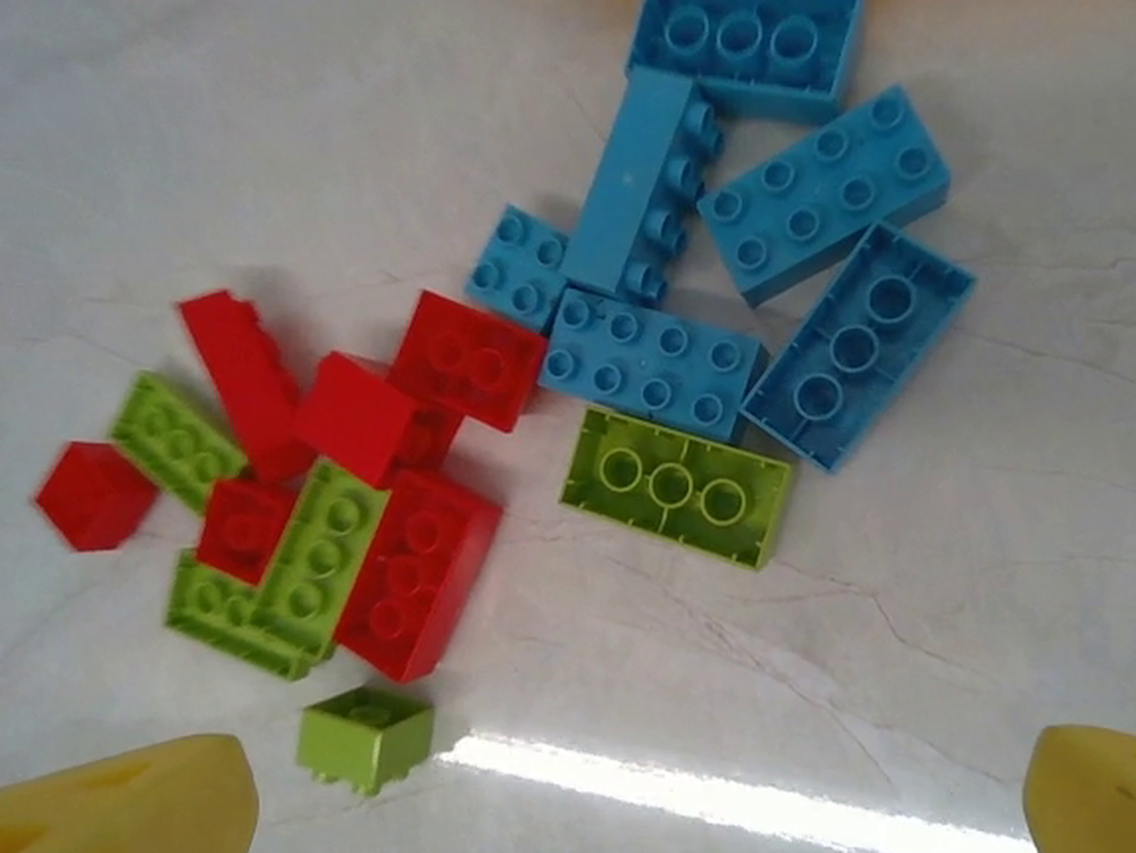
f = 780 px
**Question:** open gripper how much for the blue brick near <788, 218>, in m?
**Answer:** ~0.033 metres

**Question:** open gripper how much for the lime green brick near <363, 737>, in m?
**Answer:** ~0.043 metres

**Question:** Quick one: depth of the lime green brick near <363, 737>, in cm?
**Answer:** ~24.5 centimetres

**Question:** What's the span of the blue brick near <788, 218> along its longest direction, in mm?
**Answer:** ~63 millimetres

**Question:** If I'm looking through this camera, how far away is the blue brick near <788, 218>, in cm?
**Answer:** ~21.4 centimetres

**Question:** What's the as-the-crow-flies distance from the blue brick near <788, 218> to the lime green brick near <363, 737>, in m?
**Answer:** ~0.203 metres

